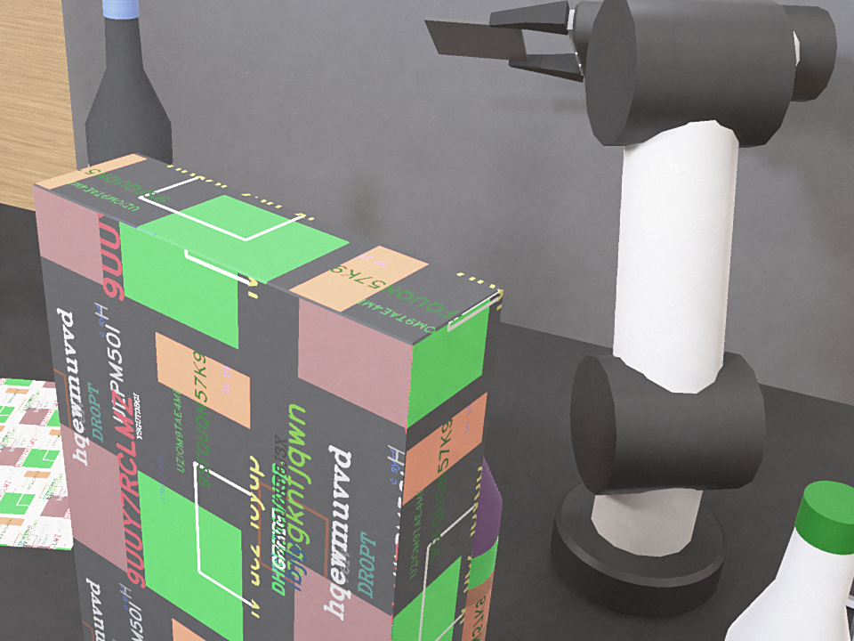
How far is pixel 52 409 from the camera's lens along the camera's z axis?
87.9 cm

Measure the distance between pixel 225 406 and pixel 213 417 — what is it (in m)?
0.011

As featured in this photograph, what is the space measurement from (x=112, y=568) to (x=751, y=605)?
12.58 inches

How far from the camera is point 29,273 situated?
1.092 m

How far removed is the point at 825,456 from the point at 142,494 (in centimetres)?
62.4

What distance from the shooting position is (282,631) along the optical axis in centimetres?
47.1

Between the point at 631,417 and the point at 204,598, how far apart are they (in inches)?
11.41

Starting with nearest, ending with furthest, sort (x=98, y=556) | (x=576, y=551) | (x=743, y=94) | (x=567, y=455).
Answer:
(x=98, y=556) → (x=743, y=94) → (x=576, y=551) → (x=567, y=455)

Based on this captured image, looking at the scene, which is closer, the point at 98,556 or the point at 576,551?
the point at 98,556

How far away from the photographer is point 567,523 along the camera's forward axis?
0.743 meters

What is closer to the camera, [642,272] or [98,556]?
[98,556]

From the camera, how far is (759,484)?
2.818 feet

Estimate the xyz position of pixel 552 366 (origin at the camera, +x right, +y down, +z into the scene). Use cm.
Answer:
(12.0, 4.4, 100.2)

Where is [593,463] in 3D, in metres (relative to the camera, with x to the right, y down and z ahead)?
(0.110, 0.094, 0.696)

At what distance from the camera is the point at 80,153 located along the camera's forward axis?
161.2 cm

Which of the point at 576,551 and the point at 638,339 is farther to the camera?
the point at 576,551

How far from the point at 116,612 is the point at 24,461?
30.2 cm

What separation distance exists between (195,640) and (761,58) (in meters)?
0.454

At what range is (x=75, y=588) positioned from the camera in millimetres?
701

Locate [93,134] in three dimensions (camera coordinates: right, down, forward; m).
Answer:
(-0.296, -0.165, 0.937)

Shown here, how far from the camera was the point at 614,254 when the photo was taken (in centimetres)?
137.4

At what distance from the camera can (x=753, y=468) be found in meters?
0.682

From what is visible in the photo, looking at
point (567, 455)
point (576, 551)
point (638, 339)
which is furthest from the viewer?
point (567, 455)
